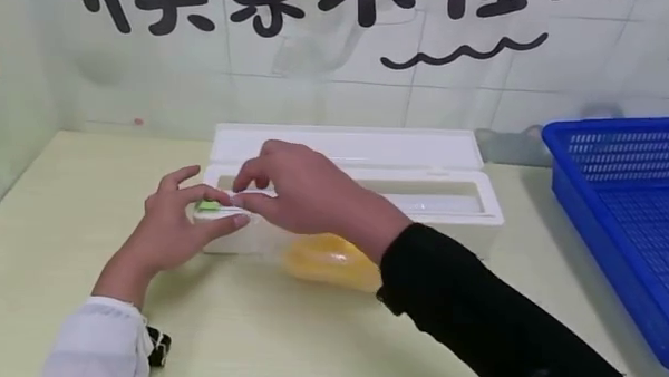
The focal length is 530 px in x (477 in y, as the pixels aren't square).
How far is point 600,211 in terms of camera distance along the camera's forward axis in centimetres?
72.0

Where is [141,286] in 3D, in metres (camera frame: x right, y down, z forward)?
(-0.174, 0.096, 0.500)

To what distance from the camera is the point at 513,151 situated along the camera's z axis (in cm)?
76.7

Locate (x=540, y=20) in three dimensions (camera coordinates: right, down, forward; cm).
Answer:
(24.6, -22.0, 61.2)

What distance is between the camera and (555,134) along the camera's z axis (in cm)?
67.4

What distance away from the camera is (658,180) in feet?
2.503

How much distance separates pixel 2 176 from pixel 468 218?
579 millimetres

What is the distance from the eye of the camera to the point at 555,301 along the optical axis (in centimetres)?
62.7

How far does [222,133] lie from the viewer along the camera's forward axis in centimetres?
66.9

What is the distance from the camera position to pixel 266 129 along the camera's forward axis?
68.7cm

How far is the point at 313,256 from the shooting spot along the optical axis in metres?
0.609

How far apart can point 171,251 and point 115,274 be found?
52 mm

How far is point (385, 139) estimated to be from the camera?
677mm

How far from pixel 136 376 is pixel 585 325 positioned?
0.450 metres

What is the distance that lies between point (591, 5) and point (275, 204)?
1.454 ft

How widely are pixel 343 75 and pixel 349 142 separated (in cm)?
10.0

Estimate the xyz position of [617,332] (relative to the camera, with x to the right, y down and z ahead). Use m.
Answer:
(0.295, 0.163, 0.593)
